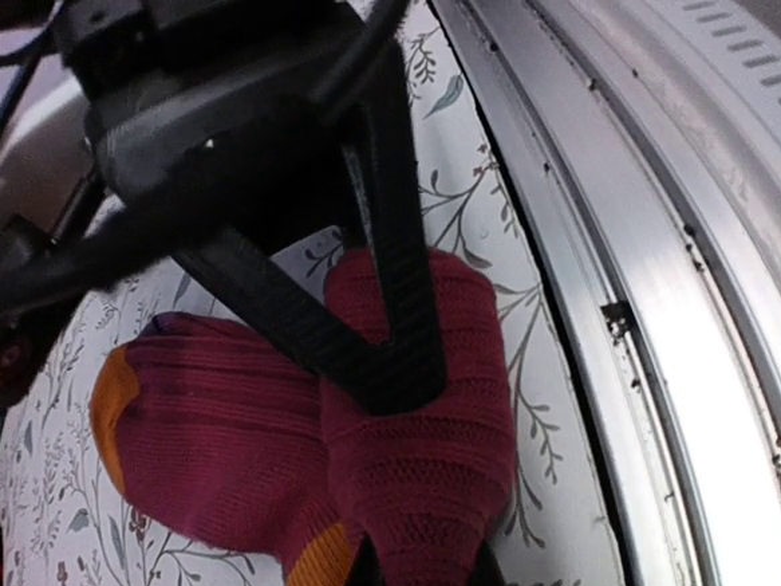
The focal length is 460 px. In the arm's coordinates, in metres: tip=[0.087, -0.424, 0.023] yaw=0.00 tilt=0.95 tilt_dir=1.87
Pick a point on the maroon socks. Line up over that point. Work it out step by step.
Maroon socks: at (415, 443)
Where the gripper would land: (426, 546)
Offset right in the image ≈ 0.006 m, ignoring height (the point only appears left of the landing spot because of the viewpoint)
Offset up in the image ≈ 0.021 m
Image right, in the arm's axes = (cos(yaw), sin(yaw)) = (cos(0.00), sin(0.00)) = (1.000, 0.000)
Image up, in the arm's axes = (-sin(yaw), cos(yaw)) = (0.000, 1.000)
Move = offset right * image right + offset up * image up = 0.006 * (1.000, 0.000) + 0.021 * (0.000, 1.000) = (0.006, 0.021) m
Target = tip + move = (0.087, -0.424) + (0.006, 0.021) = (0.093, -0.403) m
Length of the move = sqrt(0.006^2 + 0.021^2) = 0.022 m
Lined up to begin with (within 0.02 m)? 0.022 >= 0.02, so no
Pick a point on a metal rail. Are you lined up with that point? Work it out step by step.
Metal rail: at (697, 335)
Where the gripper would land: (426, 546)
Offset right in the image ≈ 0.068 m
Offset up in the image ≈ 0.046 m
Image right, in the arm's axes = (cos(yaw), sin(yaw)) = (cos(0.00), sin(0.00)) = (1.000, 0.000)
Image up, in the arm's axes = (-sin(yaw), cos(yaw)) = (0.000, 1.000)
Move = offset right * image right + offset up * image up = 0.068 * (1.000, 0.000) + 0.046 * (0.000, 1.000) = (0.068, 0.046) m
Target = tip + move = (0.087, -0.424) + (0.068, 0.046) = (0.155, -0.378) m
Length of the move = sqrt(0.068^2 + 0.046^2) = 0.082 m
Lined up (within 0.02 m)? 0.082 >= 0.02, so no
